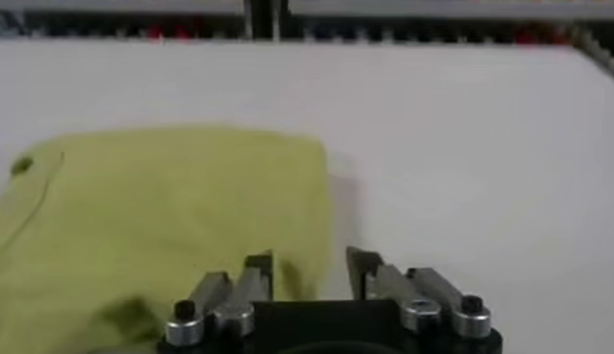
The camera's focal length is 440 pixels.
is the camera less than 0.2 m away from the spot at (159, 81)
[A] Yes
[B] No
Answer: B
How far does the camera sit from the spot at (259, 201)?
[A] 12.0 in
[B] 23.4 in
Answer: A
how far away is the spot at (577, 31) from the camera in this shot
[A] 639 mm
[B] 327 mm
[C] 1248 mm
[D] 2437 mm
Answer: C
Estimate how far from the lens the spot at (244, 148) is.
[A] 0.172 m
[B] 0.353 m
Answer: B
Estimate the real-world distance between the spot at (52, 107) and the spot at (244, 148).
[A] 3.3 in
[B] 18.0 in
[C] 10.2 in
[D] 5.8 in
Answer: C
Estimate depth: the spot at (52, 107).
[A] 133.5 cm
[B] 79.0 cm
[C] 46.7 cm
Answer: C
